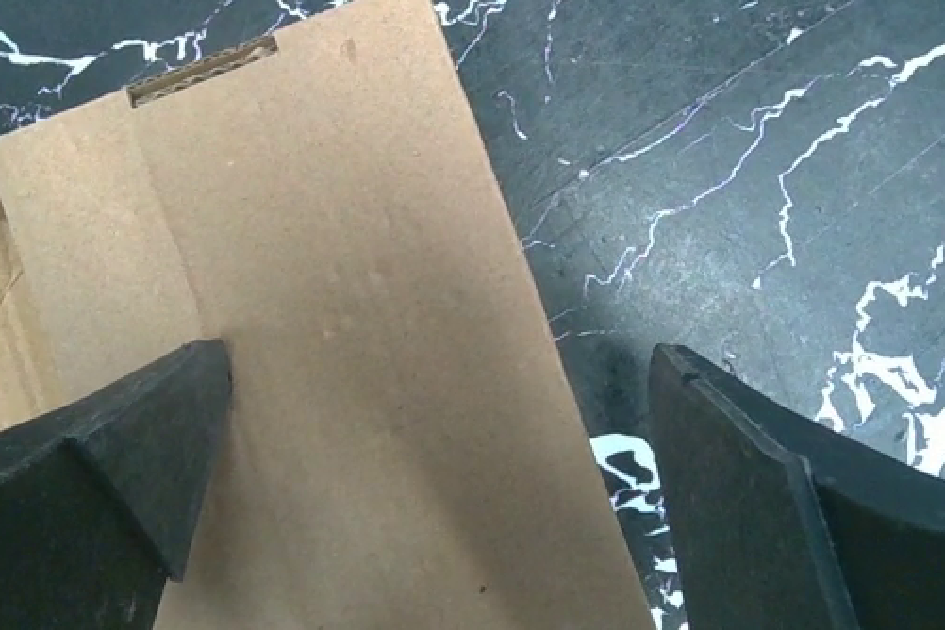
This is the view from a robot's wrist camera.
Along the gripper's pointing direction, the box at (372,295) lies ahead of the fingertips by 0.9 centimetres.
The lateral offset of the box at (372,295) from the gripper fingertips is 1.1 centimetres to the left.
